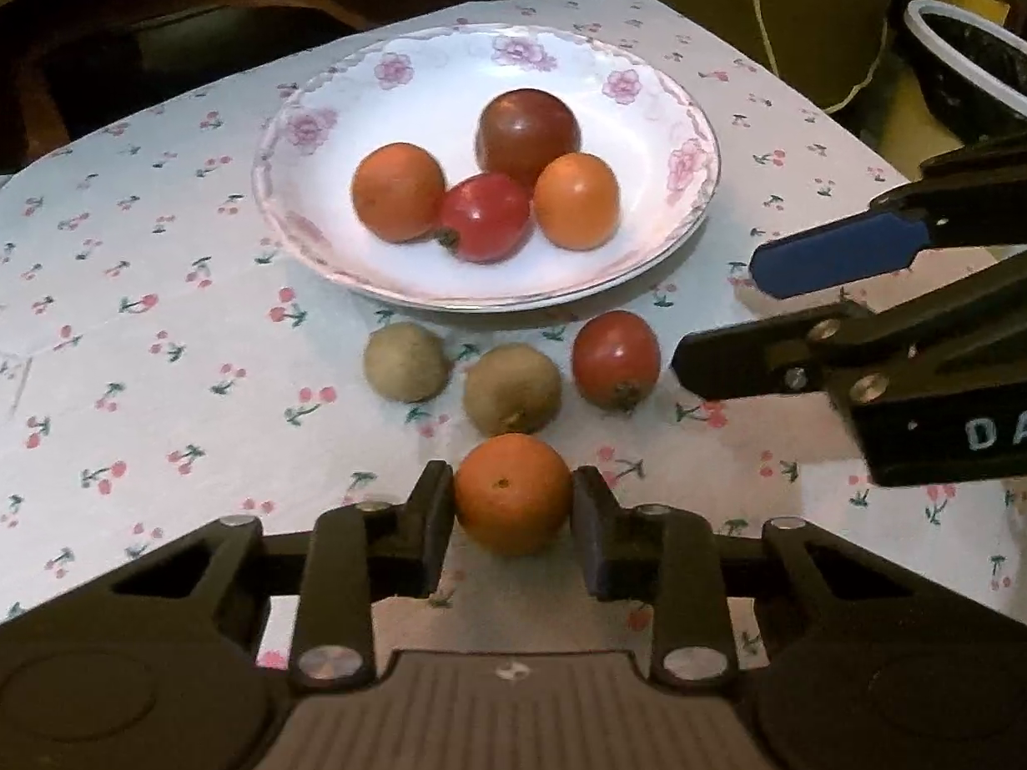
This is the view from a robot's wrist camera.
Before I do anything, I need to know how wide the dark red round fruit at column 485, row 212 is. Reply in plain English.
A grasp on the dark red round fruit at column 485, row 212 requires a jaw opening of about 3.1 centimetres.
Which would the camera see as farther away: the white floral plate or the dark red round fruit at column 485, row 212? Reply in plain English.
From the camera's viewpoint, the farther of the white floral plate and the dark red round fruit at column 485, row 212 is the white floral plate.
